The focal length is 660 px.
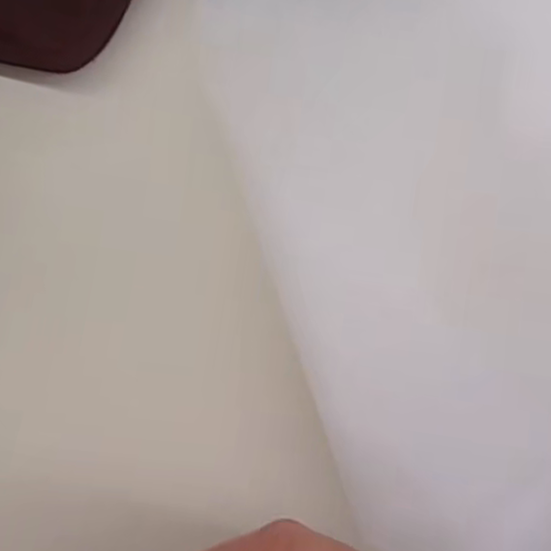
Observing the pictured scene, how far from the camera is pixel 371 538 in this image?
0.679ft

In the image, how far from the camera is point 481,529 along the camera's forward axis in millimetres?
214

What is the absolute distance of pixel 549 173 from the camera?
233mm

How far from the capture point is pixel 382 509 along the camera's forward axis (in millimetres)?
210

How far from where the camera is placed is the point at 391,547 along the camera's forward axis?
0.21 metres
